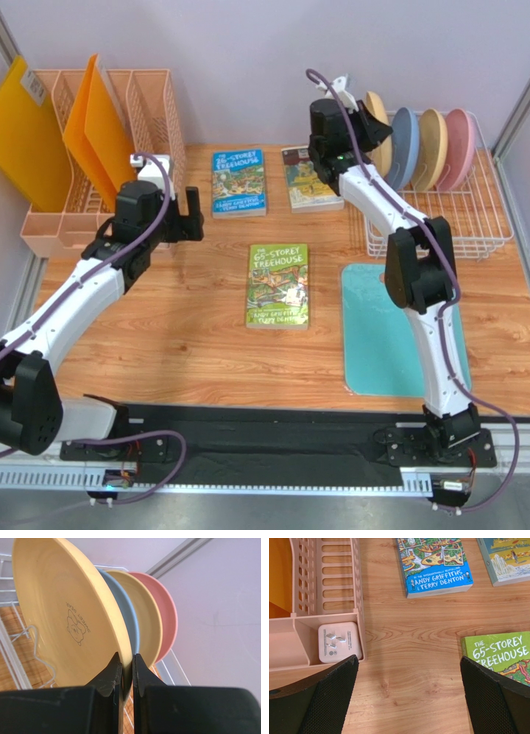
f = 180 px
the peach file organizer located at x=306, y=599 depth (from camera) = 11.4 inches
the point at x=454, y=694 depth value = 12.6 inches
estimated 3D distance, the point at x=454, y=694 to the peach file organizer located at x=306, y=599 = 11.9 inches
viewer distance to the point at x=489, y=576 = 14.8 inches
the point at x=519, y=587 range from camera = 14.8 inches
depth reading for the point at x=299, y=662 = 11.3 inches
